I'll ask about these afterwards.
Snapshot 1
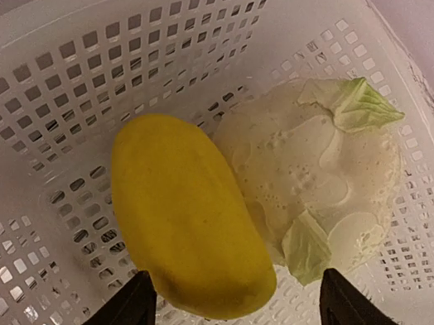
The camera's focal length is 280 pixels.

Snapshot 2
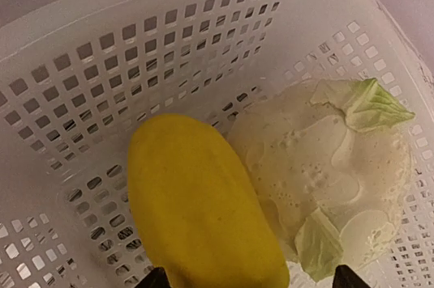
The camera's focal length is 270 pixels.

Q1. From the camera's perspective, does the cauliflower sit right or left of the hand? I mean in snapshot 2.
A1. right

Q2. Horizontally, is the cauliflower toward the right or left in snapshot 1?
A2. right

